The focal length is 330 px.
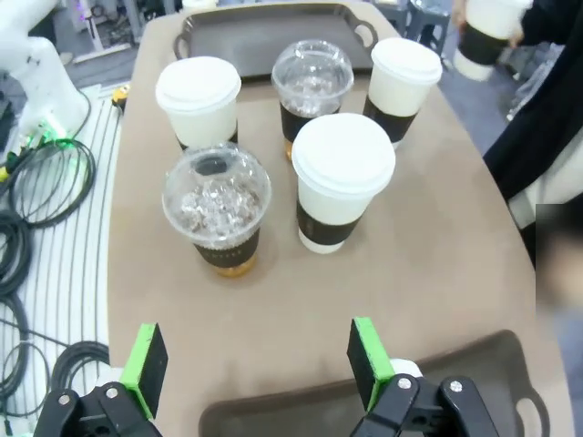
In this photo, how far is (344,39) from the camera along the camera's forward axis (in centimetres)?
62.9

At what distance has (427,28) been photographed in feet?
6.27

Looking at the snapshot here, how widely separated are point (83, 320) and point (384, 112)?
22.87 inches

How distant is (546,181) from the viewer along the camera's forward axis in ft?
1.40

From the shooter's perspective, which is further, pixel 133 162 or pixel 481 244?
pixel 133 162

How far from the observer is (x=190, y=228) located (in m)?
0.25

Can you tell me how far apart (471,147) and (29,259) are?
87.0 centimetres

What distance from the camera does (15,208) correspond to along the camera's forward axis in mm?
563

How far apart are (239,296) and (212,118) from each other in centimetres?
19.9

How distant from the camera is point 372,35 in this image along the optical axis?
64.4 centimetres

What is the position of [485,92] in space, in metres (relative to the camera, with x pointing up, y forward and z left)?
(1.003, 2.009, -1.437)

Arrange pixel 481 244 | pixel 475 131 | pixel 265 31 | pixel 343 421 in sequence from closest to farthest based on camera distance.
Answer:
1. pixel 343 421
2. pixel 481 244
3. pixel 265 31
4. pixel 475 131

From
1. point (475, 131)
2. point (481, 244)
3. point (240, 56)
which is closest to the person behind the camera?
point (481, 244)

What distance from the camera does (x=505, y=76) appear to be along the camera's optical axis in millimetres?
2154

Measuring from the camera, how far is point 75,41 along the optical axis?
6.826ft

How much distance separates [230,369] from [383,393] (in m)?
0.29

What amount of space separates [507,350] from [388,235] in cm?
22.6

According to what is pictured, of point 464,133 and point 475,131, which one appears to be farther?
point 475,131

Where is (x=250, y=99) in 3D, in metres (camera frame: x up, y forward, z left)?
(0.215, 0.524, 0.069)

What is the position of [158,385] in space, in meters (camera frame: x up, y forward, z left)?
(-0.057, 0.104, 0.048)

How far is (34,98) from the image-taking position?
53.3 centimetres

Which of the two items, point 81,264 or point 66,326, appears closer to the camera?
point 66,326

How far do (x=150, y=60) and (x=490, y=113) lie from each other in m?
2.17
